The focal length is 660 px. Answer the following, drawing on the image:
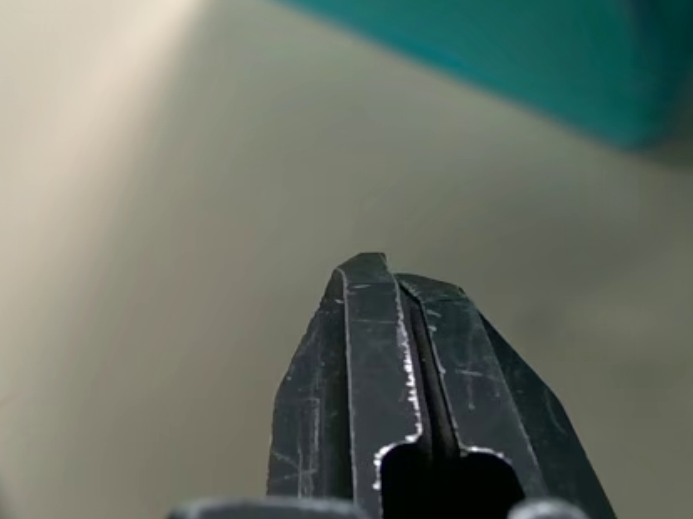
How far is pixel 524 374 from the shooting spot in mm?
68

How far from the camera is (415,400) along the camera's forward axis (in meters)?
0.063

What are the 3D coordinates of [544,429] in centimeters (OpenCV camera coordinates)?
(1.9, 1.6, 6.3)

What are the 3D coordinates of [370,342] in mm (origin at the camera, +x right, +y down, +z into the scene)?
(3, 9, 69)

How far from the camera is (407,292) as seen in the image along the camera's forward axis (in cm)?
7.8

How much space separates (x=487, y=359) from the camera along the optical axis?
6.9cm

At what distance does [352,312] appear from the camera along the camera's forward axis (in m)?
0.073

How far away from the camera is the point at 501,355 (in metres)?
0.070

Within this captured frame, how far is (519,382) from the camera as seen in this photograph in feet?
0.220

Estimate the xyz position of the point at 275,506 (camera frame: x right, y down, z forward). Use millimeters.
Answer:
(-5, 19, 50)

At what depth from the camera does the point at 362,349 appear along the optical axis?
0.068 meters

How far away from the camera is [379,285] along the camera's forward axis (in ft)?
0.253
